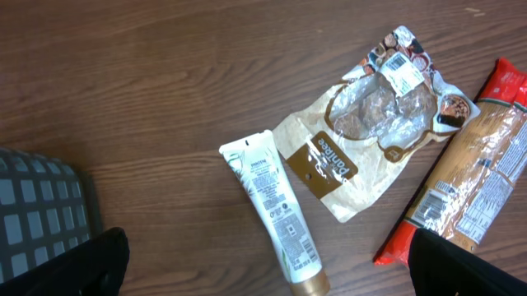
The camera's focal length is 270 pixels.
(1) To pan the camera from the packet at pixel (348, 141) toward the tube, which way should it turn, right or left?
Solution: left
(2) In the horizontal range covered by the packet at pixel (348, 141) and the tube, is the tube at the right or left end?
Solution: left
